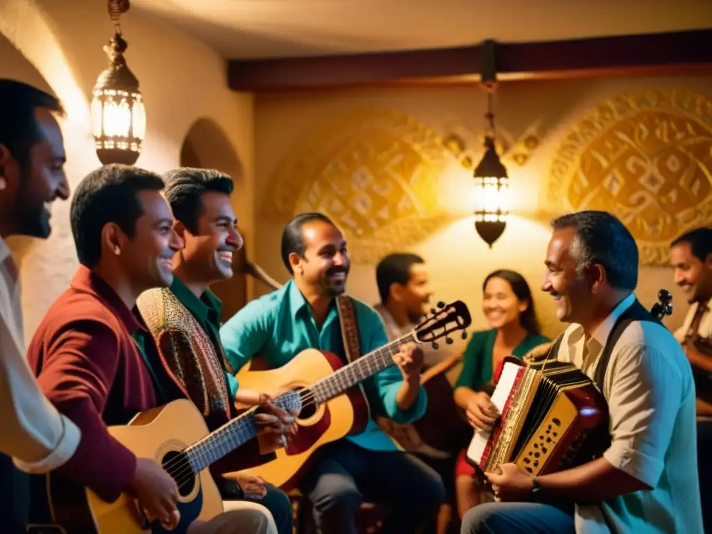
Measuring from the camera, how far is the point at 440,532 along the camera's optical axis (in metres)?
4.18

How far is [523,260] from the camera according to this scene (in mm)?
5578

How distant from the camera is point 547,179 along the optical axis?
5535mm

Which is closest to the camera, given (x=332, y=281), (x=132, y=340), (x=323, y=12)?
(x=132, y=340)

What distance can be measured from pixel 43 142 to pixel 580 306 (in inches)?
60.0

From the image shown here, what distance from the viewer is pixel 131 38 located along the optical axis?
4273mm

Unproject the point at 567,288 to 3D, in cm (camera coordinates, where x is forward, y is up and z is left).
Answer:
(246, -6, -62)

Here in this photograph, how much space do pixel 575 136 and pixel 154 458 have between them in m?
4.20

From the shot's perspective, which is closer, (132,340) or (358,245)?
(132,340)

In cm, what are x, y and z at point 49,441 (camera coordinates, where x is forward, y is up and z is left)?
(159, -33, 58)

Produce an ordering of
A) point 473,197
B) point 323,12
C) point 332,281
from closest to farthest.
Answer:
point 332,281 < point 323,12 < point 473,197

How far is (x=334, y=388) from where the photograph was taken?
3.19 metres

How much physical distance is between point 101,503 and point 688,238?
3.61 metres

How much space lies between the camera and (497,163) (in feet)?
17.3

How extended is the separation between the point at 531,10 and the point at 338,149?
187 centimetres

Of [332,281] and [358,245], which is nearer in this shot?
[332,281]

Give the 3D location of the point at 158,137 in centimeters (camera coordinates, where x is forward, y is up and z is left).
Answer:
(455, 71, 107)

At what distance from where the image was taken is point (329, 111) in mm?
5934

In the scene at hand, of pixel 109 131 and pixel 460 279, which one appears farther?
pixel 460 279

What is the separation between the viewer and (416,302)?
15.9ft

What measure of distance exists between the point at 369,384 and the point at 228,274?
42.5 inches

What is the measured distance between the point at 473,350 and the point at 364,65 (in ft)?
6.49

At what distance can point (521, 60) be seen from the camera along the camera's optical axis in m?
5.06
